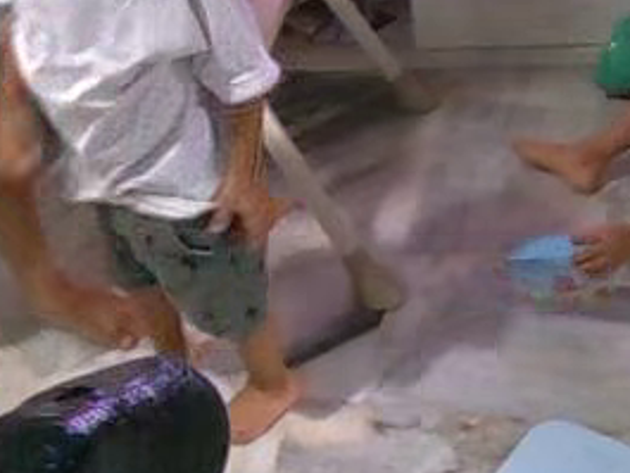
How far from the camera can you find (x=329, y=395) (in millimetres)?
1170

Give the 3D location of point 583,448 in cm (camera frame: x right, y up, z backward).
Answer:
(29.0, -22.8, -100.0)

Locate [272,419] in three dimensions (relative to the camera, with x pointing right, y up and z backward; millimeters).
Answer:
(-49, -217, -1137)

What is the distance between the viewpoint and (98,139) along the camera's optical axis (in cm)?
91.4

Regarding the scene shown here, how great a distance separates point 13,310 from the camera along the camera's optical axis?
1.381 m

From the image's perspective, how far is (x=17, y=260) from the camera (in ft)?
4.205

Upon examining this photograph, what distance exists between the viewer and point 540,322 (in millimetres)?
1214

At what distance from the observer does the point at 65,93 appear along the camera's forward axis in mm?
883

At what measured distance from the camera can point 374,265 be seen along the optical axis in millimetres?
1291

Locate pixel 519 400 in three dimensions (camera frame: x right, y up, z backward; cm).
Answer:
(24.4, -19.5, -111.7)

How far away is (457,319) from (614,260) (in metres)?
0.232

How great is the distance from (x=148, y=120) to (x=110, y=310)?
0.458 meters

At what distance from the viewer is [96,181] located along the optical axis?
0.961 meters

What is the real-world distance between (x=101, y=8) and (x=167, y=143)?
0.132 metres

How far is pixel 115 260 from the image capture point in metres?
1.065
